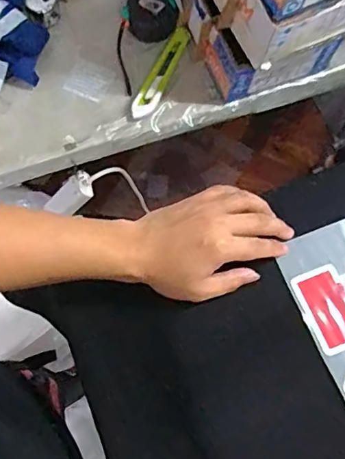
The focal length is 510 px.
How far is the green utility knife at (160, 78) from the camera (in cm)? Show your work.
Edge pixels: (187, 28), (134, 119)
Real size parallel to the image plane ≈ 15.0 cm
Apparent size = sqrt((187 - 134)^2 + (119 - 28)^2) = 105 px
Distance = focal length * real size / apparent size = 510 * 15.0 / 105 = 72.9 cm
